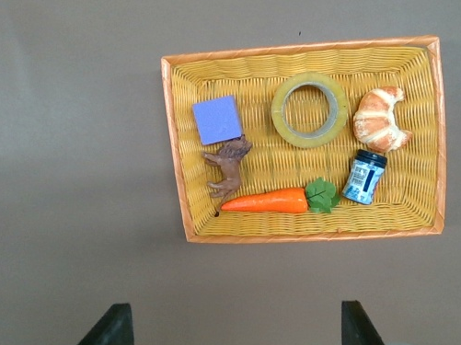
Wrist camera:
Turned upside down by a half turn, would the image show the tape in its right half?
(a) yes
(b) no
b
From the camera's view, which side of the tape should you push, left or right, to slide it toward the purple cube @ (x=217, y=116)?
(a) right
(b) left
a
